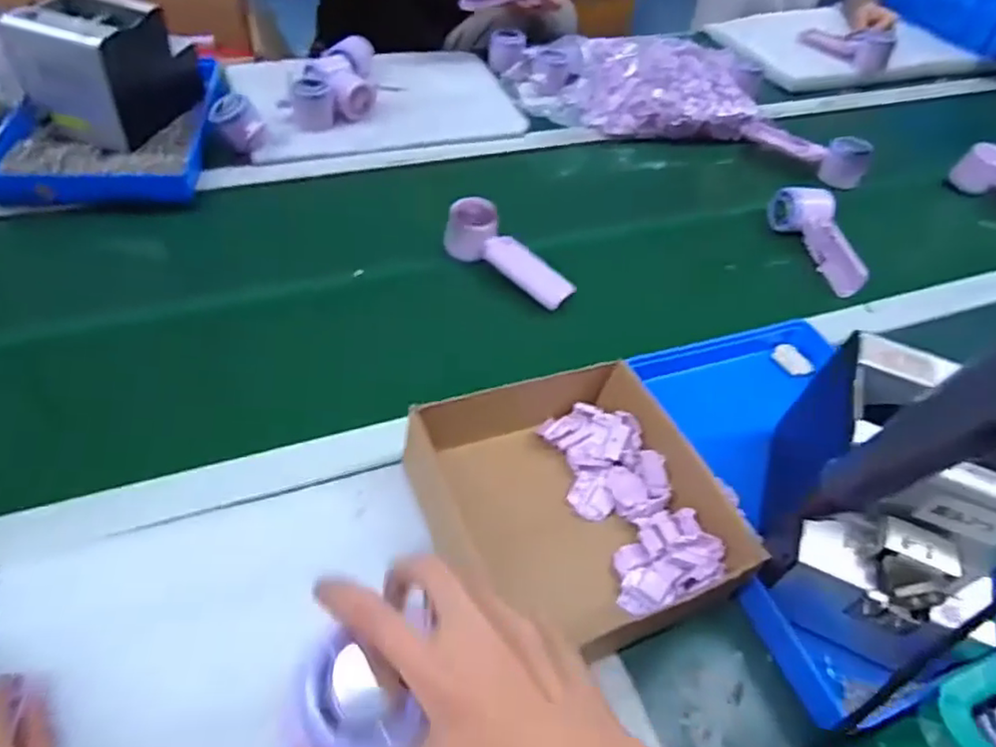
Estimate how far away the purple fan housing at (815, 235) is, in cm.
77.7
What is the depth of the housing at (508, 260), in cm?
69.6
